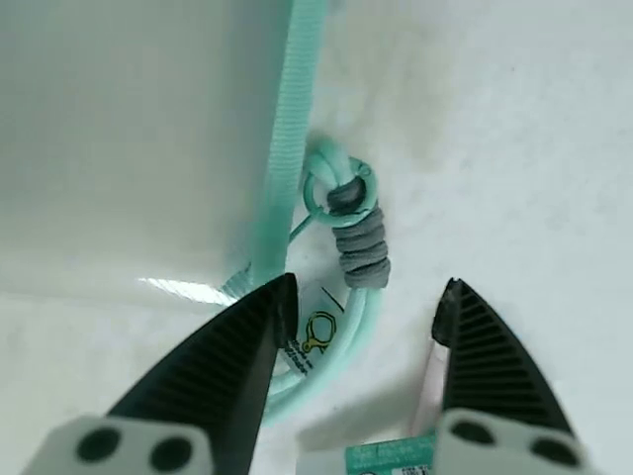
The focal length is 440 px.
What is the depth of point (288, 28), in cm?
13.7
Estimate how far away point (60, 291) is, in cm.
14.7
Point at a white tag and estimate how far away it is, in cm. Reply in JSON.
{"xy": [319, 311], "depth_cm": 16.7}
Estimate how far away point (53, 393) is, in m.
0.157
